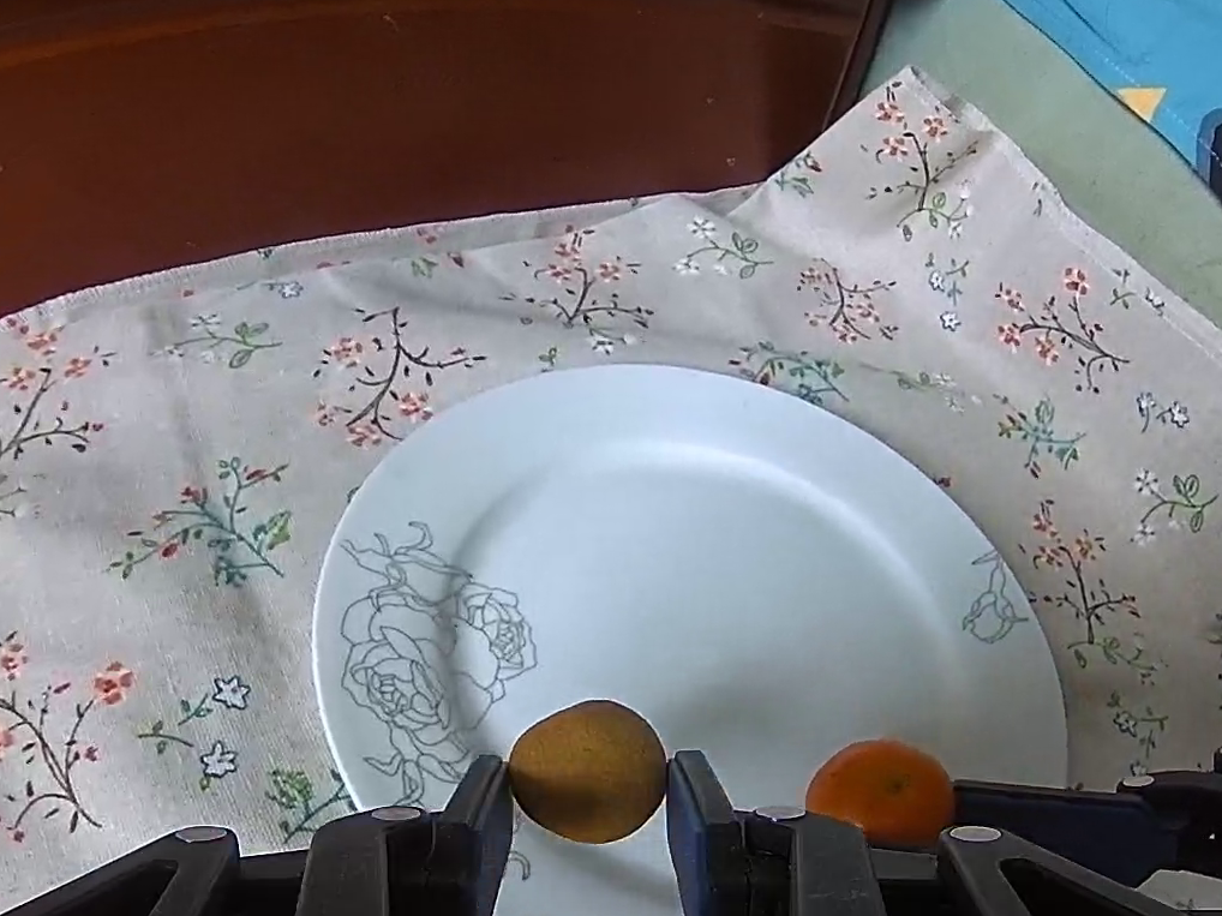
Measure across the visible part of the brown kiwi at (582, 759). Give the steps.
Physical span: about 2.3 cm
Opposite edges: (559, 712), (621, 836)
Span in the image = sqrt((621 - 559)^2 + (836 - 712)^2) = 139 px
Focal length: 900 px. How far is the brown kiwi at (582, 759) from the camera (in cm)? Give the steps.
Distance from the camera = focal length * physical span / span in the image = 900 * 2.3 / 139 = 14.9 cm
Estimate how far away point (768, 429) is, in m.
0.286
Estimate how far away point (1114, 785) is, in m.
0.232
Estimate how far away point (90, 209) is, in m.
0.244
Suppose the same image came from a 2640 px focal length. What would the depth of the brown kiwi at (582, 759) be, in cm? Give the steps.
Distance from the camera = focal length * physical span / span in the image = 2640 * 2.3 / 139 = 43.7 cm
